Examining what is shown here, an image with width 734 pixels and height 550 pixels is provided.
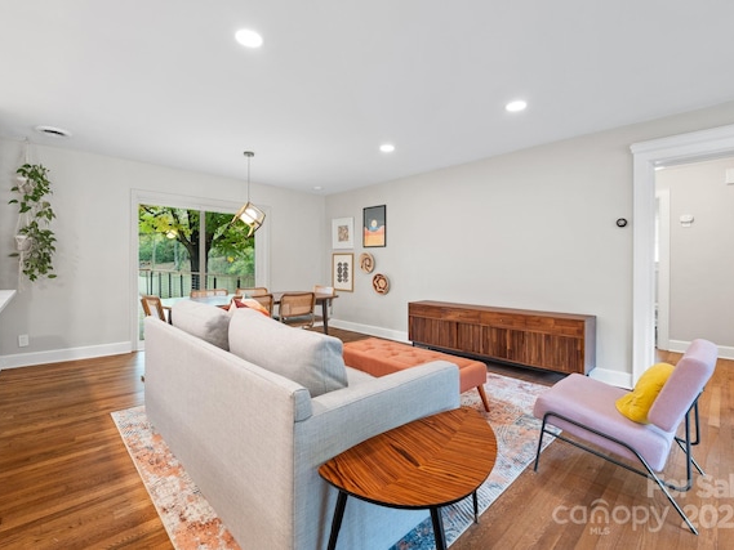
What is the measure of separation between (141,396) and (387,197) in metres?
4.15

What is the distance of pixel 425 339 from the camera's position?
4.61m

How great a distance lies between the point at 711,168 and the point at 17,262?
8.16 meters

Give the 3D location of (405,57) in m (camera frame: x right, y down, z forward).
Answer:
(0.25, -1.41, 2.29)

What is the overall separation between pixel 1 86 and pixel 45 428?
256cm

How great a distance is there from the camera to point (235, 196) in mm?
5508

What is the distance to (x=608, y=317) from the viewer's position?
139 inches

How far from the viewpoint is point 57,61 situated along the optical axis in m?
2.34

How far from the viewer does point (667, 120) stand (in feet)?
10.4

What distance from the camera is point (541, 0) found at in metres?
1.79

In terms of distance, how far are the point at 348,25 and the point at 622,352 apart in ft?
12.1

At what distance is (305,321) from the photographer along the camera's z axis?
497 cm

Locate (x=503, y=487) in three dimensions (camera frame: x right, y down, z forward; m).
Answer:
(0.73, 1.13, 1.88)

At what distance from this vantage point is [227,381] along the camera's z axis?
143 cm

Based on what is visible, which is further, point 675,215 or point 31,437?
point 675,215

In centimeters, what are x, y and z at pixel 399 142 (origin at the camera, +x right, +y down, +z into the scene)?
(36, -146, 389)

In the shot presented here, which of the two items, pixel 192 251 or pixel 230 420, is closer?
pixel 230 420

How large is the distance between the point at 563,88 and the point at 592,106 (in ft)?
1.69

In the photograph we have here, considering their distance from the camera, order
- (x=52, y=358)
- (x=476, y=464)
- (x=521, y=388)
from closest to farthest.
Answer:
(x=476, y=464), (x=521, y=388), (x=52, y=358)

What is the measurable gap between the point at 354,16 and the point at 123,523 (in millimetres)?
2763

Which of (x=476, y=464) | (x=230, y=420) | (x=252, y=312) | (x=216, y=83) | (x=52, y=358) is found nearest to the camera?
(x=476, y=464)

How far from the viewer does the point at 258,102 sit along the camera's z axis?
9.59 ft
